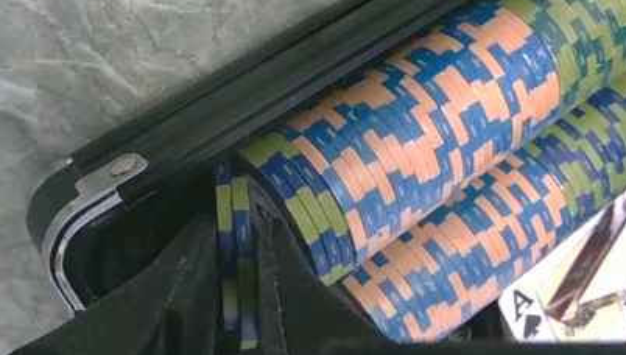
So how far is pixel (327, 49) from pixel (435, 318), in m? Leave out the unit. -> 0.077
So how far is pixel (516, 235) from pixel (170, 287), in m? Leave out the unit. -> 0.115
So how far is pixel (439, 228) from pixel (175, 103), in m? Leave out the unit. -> 0.078
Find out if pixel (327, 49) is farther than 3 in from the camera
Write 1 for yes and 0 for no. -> 1
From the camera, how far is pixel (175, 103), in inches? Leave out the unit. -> 5.9
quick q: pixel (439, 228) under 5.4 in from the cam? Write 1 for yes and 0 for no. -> 0
